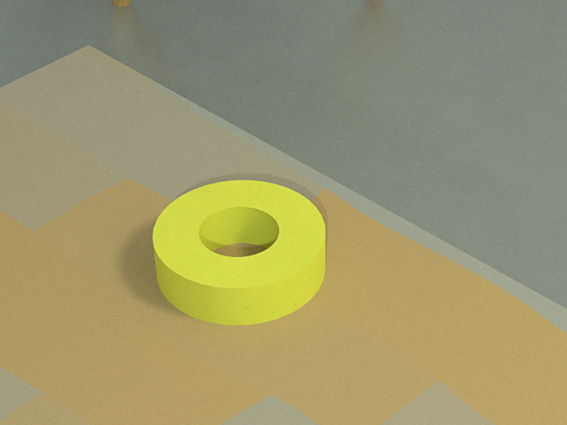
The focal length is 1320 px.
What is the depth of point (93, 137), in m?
0.611
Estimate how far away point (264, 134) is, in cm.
169.6
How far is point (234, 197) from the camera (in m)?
0.541
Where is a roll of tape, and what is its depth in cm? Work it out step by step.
Position in the image: (245, 278)
Edges: (154, 252), (324, 252)
Span in pixels = 324 - 154 = 170 px
Actual span ≈ 6.7 cm
Distance = focal length · actual span / span in pixels = 1320 · 6.7 / 170 = 52.0 cm
